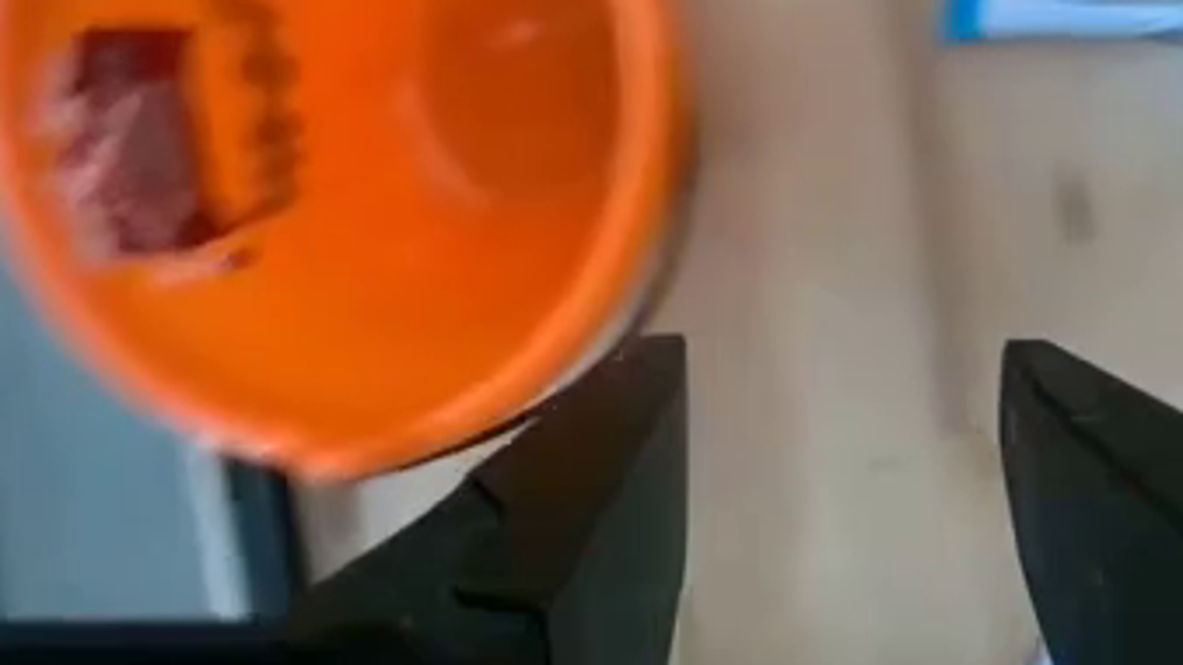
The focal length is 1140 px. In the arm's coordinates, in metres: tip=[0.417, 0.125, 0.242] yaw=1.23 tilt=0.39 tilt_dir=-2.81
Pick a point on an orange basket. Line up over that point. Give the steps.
Orange basket: at (320, 75)
Spot straight below the gripper: (981, 213)
Gap right in the picture: about -0.197 m
Gap up in the picture: about 0.045 m
Picture right, in the arm's axes = (cos(yaw), sin(yaw)) = (cos(1.23), sin(1.23)) = (0.334, 0.942)
Picture up, in the arm's axes = (-sin(yaw), cos(yaw)) = (-0.942, 0.334)
Move = gap right * picture right + gap up * picture up = -0.197 * (0.334, 0.942) + 0.045 * (-0.942, 0.334) = (-0.108, -0.171) m
Goal = tip + move = (0.417, 0.125) + (-0.108, -0.171) = (0.309, -0.046) m
Length of the move = sqrt((-0.108)^2 + (-0.171)^2) = 0.202 m
Already lined up (within 0.02 m)? 0.202 >= 0.02, so no
